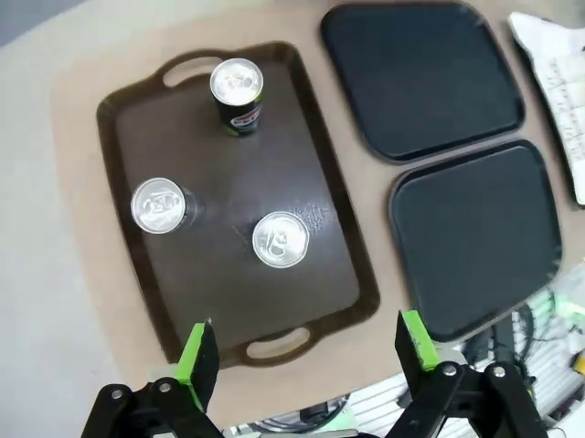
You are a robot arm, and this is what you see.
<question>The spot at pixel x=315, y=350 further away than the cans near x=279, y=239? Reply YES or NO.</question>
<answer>YES</answer>
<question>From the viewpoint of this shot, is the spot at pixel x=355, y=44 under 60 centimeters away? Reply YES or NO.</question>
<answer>YES</answer>
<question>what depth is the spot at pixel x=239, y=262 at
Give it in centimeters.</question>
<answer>I'd estimate 41.6 centimeters.</answer>
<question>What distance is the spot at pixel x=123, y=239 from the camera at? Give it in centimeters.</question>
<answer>About 37.7 centimeters.</answer>
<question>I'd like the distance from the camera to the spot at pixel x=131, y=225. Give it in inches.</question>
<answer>Roughly 15.4 inches.</answer>
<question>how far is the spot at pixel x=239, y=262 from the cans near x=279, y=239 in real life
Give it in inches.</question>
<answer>I'd say 5.3 inches.</answer>
